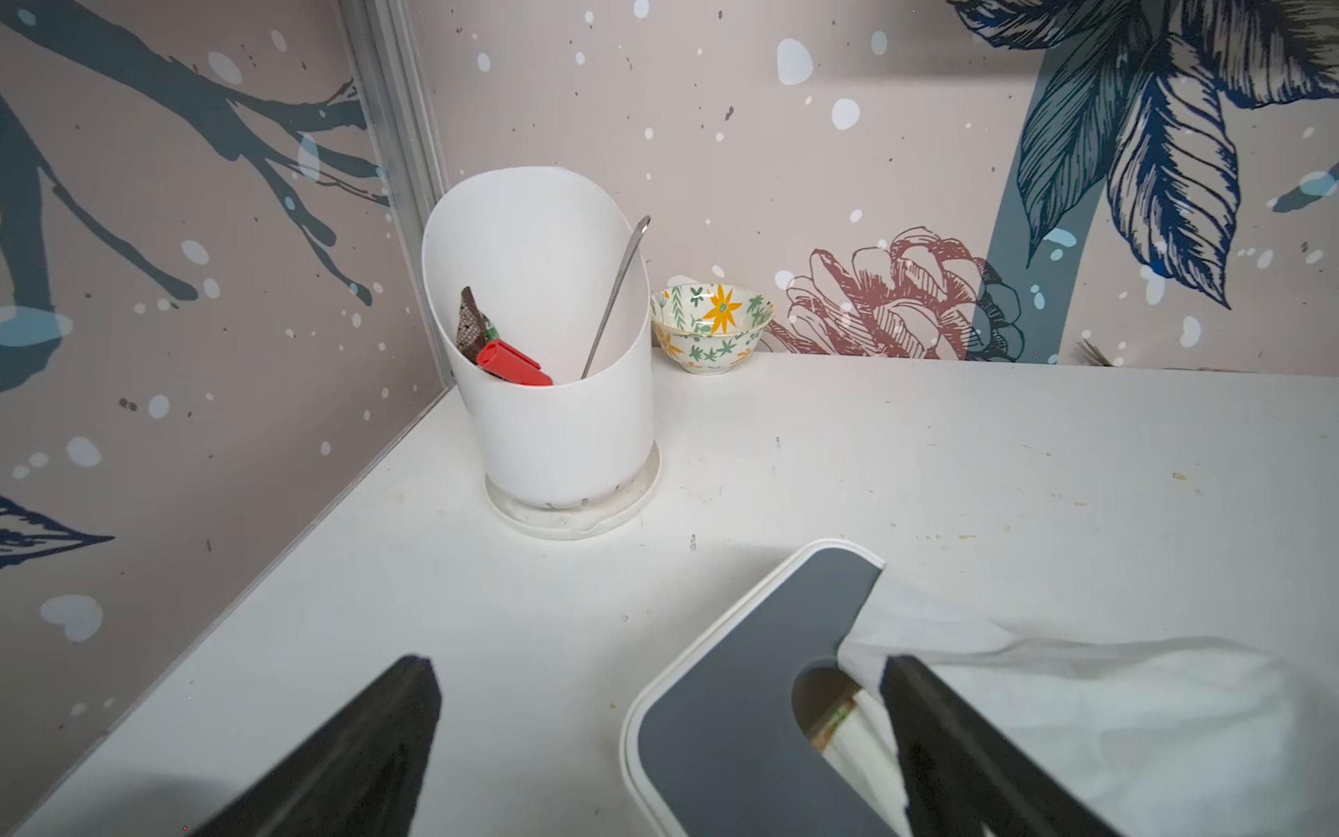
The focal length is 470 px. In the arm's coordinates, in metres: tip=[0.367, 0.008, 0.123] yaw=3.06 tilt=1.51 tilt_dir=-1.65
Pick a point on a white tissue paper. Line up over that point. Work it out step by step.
White tissue paper: pixel (1188, 734)
Spot straight below the gripper: (666, 813)
Gap right in the image ≈ 0.130 m
Gap up in the image ≈ 0.006 m
Image right, in the arm's axes = (cos(yaw), sin(yaw)) = (cos(3.06), sin(3.06)) = (-0.997, 0.082)
Image up, in the arm's axes = (-sin(yaw), cos(yaw)) = (-0.082, -0.997)
Move = gap right × image right + gap up × image up = 0.130 × (-0.997, 0.082) + 0.006 × (-0.082, -0.997) = (-0.130, 0.005) m
Goal = tip + move = (0.367, 0.008) + (-0.130, 0.005) = (0.237, 0.013) m
Distance to move = √((-0.130)² + 0.005²) = 0.130 m
Lined up to begin with (within 0.02 m)? 0.130 ≥ 0.02, so no
